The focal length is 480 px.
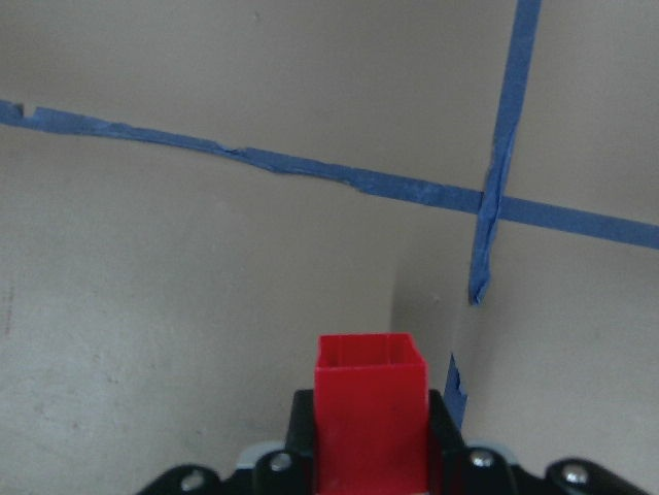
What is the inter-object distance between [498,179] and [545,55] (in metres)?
0.056

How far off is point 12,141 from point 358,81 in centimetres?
14.8

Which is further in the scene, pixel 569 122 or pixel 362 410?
pixel 569 122

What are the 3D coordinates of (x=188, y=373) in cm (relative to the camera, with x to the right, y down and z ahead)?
(-6.1, 5.4, 20.6)

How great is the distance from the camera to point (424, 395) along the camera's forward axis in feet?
0.409

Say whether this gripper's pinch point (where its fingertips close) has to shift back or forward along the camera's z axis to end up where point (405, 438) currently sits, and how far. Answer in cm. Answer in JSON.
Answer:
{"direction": "back", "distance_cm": 3.6}

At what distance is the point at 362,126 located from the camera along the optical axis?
0.662 ft

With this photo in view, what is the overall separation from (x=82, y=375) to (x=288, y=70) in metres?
0.157

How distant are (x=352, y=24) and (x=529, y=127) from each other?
0.282 ft

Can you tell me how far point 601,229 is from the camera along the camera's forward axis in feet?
0.668

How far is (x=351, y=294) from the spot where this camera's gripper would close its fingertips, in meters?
0.058

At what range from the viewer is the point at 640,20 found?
200mm

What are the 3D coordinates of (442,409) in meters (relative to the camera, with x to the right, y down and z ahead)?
(0.033, 0.048, 0.141)

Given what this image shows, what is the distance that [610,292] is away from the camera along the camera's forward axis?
20.5 cm

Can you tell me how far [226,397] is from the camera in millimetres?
206

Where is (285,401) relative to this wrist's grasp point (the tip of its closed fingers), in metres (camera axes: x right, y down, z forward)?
(-0.032, 0.009, 0.046)

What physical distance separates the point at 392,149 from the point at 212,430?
5.64 inches

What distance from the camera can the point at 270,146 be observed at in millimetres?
202

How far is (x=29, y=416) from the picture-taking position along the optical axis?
0.677 ft

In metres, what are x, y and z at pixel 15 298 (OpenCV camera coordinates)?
(-0.135, 0.022, 0.204)

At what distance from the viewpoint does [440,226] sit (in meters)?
0.204

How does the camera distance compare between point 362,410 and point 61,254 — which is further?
point 61,254

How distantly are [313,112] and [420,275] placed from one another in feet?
0.270

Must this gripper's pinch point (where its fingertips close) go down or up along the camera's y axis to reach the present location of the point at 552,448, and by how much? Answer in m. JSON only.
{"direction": "down", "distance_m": 0.030}

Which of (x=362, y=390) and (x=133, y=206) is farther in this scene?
(x=133, y=206)
